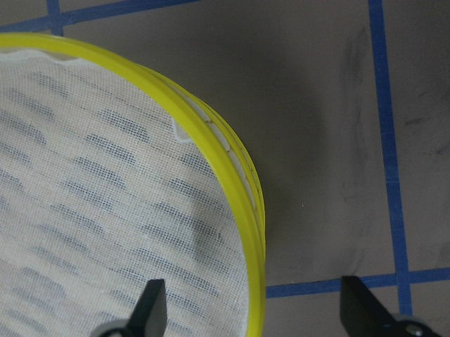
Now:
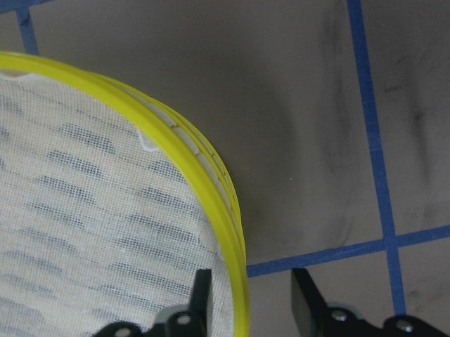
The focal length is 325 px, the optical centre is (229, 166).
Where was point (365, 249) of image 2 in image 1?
[375, 282]
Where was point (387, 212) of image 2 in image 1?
[400, 246]
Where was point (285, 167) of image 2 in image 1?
[297, 193]
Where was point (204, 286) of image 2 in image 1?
on the gripper
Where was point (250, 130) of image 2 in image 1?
[265, 155]
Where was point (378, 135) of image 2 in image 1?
[396, 168]
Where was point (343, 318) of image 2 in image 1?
on the gripper
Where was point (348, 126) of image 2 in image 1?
[365, 156]
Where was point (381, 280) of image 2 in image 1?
hidden
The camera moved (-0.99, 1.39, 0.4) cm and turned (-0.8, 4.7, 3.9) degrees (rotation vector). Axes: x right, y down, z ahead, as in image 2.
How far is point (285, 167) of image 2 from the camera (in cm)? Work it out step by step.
In image 1: (297, 193)
Lens distortion: small
Without the rotation = (297, 193) rotated by (0.8, -4.7, -3.9) degrees = (271, 184)
Parallax in y = 184 - 167 = 17 px
Pixels from centre = 184 - 166 = 18 px
Depth = (focal length · move down - pixels from centre · move ahead) / parallax = (325 · 1.39 - 18 · 0.4) / 17 = (451.75 - 7.2) / 17 = 444.55 / 17 = 26.2 cm
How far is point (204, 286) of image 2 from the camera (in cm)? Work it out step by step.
In image 1: it moves with the camera, so can't triangulate
Depth ≈ 13.8 cm
